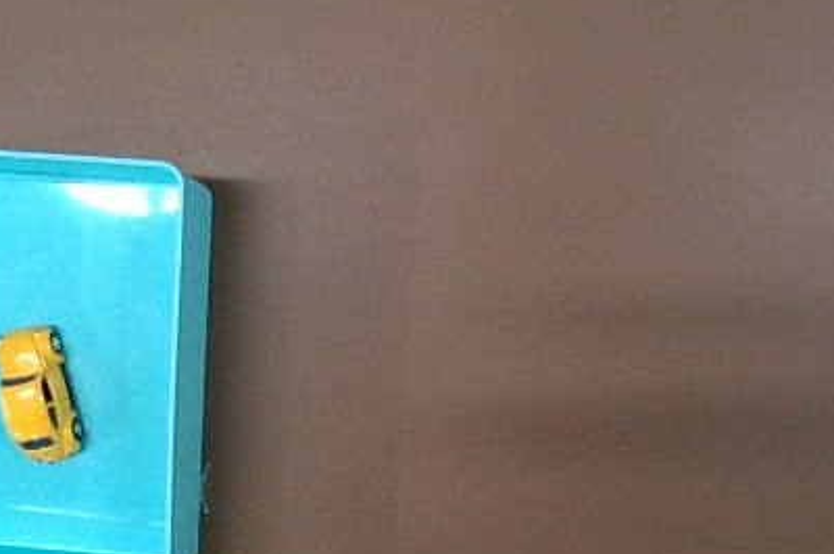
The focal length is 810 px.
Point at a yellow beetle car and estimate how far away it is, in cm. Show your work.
Pixel: (36, 400)
Opposite edges: (19, 328), (53, 461)
Size in pixels = √((53 − 19)² + (461 − 328)²) = 137 px
True size ≈ 10.5 cm
Depth = focal length × true size ÷ size in pixels = 810 × 10.5 ÷ 137 = 62.1 cm
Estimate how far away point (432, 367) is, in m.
0.63
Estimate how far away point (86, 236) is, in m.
0.62
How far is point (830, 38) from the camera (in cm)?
59.1
